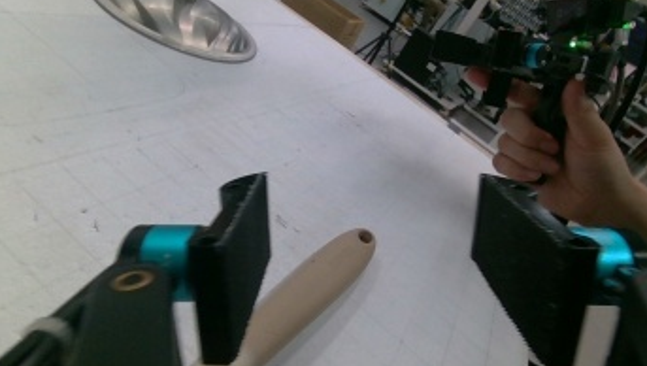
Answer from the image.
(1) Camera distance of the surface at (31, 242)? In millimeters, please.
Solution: 152
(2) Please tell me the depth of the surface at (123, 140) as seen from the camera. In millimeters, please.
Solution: 217
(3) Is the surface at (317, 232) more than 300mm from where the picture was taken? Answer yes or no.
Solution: No
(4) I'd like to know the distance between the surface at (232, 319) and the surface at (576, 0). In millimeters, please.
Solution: 344
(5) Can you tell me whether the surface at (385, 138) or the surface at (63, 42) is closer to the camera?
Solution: surface at (63, 42)
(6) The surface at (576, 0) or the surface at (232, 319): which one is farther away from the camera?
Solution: surface at (576, 0)
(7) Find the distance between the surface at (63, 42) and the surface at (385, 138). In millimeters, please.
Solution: 270
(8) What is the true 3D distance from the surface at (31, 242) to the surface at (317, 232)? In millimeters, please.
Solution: 135
